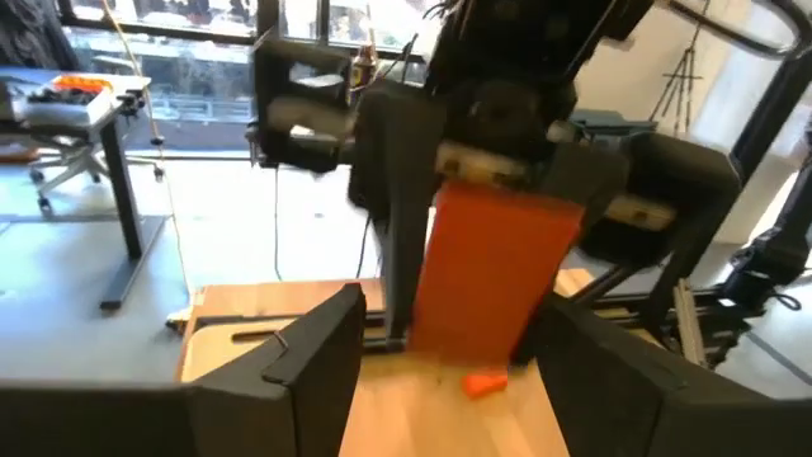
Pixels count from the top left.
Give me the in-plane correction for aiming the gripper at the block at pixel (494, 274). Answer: 0.010 meters to the right, 0.013 meters up.
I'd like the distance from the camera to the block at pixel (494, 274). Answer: Around 0.096 meters.
